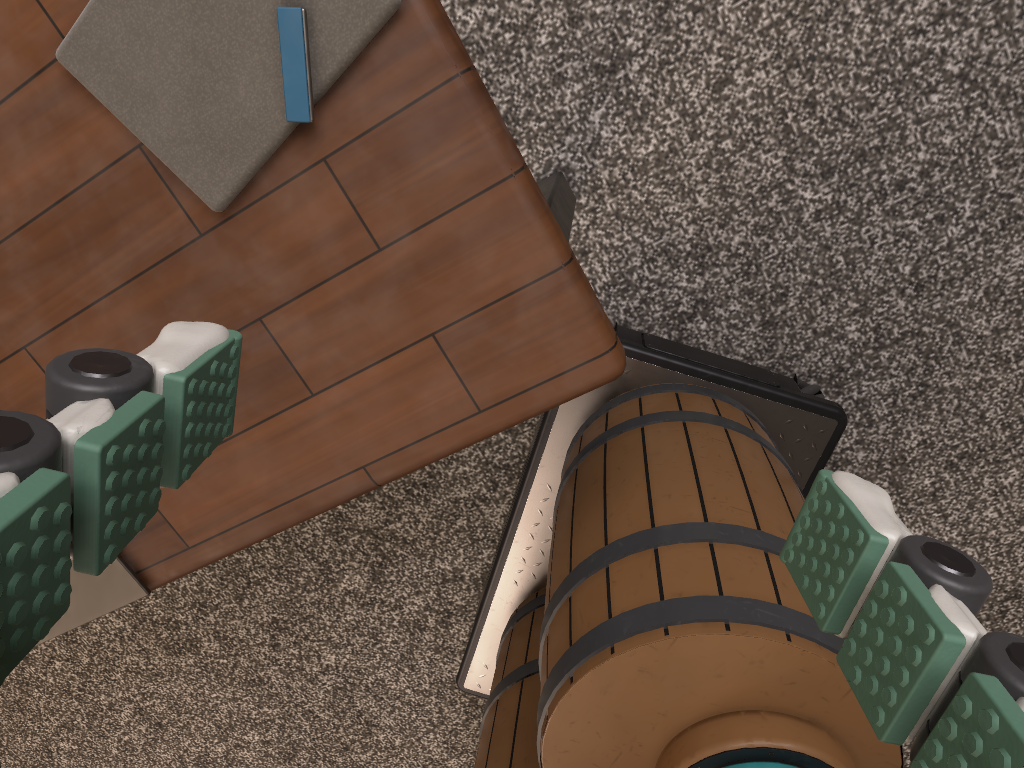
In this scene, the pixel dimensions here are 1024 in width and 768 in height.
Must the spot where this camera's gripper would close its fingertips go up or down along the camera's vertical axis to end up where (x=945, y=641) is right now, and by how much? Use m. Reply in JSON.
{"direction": "down", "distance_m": 0.024}

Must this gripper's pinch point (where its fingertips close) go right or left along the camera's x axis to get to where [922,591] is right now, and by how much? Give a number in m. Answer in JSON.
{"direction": "right", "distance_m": 0.061}

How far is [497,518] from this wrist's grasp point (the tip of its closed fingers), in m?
1.419

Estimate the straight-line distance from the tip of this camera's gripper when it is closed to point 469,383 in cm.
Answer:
48.0

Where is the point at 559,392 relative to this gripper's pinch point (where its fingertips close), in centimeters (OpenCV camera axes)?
(3.7, -0.6, 47.2)

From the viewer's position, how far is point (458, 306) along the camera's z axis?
601mm

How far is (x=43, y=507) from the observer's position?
87mm

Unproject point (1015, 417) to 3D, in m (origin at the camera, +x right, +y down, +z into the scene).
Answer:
(0.908, 0.060, 1.330)

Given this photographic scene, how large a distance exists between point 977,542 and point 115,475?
5.495 feet

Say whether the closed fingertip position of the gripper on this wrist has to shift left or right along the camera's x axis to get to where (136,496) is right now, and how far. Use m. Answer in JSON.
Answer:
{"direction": "left", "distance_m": 0.060}

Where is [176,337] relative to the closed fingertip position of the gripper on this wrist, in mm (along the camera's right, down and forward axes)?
(-62, -21, -19)

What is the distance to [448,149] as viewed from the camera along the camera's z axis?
55.2 centimetres

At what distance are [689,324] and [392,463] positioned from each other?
2.648 feet

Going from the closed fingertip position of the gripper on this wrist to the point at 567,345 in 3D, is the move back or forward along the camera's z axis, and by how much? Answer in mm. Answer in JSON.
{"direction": "forward", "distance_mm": 455}

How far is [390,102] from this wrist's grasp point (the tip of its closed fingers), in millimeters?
461

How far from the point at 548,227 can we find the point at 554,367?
115 millimetres

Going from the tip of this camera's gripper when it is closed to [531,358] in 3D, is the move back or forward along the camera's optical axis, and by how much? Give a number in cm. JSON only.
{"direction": "forward", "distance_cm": 46.3}

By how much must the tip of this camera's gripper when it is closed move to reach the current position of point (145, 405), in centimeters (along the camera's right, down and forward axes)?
(-5.7, -1.0, -4.0)

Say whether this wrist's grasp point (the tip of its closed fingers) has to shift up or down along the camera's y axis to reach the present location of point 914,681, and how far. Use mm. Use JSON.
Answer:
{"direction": "down", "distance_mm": 31}

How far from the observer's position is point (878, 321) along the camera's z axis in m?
1.288
